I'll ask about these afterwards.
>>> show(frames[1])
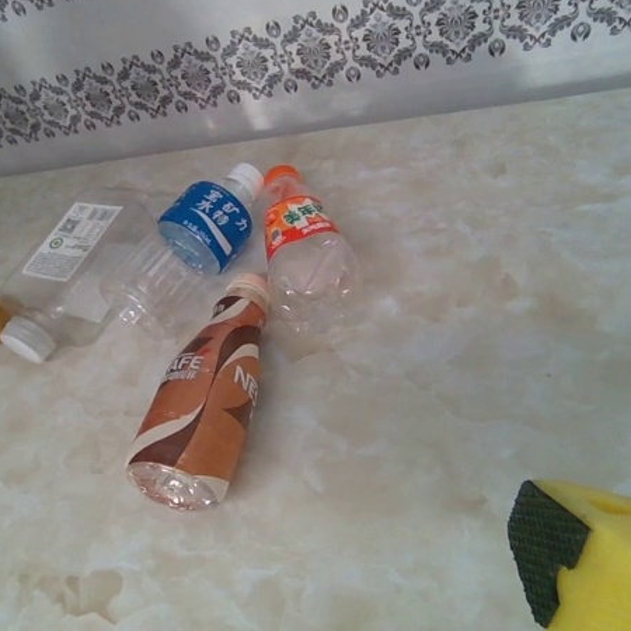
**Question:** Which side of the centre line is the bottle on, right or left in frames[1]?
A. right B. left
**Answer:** B

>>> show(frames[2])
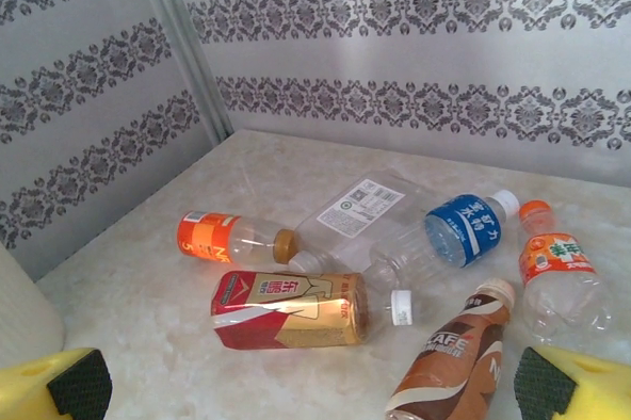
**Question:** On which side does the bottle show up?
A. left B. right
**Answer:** B

